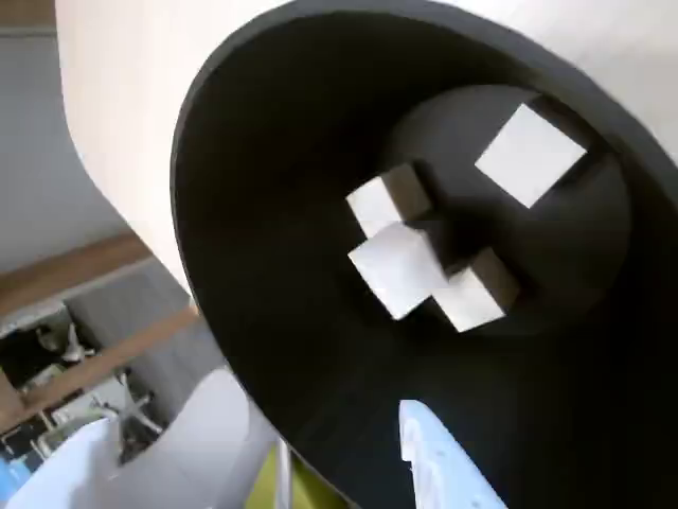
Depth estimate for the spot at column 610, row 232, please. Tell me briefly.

It's about 13.8 cm away.

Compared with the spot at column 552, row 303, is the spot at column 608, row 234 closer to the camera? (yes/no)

Yes

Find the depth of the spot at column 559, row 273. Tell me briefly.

Around 15.5 cm.

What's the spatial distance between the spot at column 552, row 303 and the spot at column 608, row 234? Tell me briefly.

3.6 cm

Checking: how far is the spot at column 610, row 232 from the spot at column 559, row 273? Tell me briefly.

It comes to 2.4 cm.

